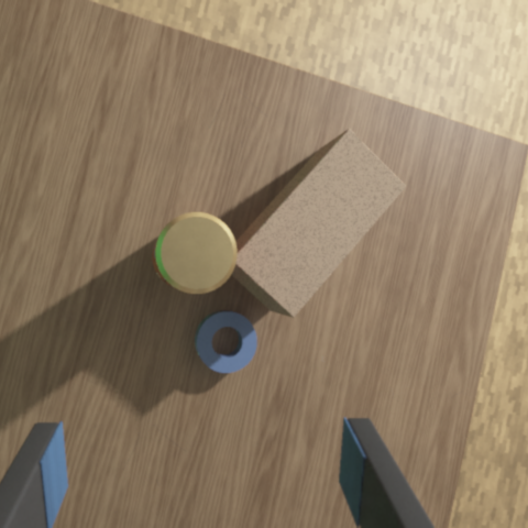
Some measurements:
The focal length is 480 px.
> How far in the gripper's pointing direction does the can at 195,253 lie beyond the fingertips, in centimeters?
25.1 cm
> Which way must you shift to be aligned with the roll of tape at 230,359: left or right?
right
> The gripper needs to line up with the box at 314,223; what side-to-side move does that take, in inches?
right: 4.0 in
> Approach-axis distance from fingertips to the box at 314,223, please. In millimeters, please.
314 mm
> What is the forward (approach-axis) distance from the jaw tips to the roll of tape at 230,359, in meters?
0.328 m
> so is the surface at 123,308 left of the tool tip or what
yes
